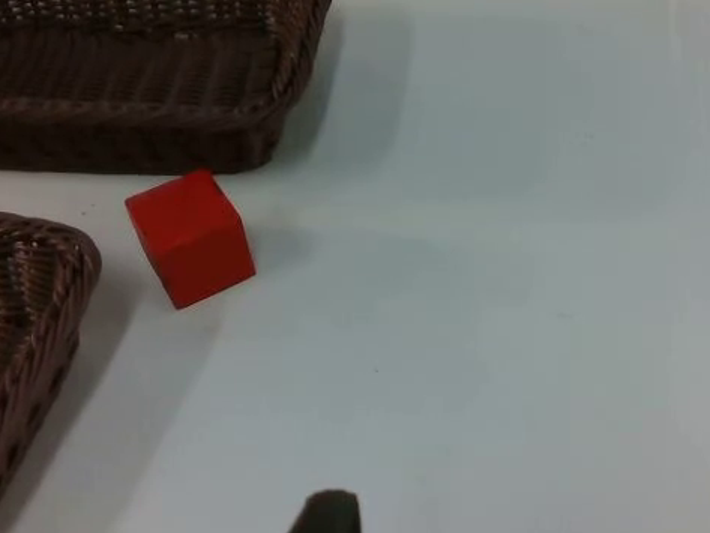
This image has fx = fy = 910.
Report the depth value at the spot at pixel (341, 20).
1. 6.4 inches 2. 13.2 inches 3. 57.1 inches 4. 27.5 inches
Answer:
4.
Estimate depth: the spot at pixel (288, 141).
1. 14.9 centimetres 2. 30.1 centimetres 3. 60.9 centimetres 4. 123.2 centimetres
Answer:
3.
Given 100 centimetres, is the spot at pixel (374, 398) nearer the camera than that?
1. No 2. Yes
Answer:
2.
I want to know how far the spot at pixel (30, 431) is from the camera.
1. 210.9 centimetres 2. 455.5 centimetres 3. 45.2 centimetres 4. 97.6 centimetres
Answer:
3.
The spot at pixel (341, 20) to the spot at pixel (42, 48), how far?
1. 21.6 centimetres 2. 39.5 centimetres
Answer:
1.
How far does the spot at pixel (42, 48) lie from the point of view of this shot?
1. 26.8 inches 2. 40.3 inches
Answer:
1.
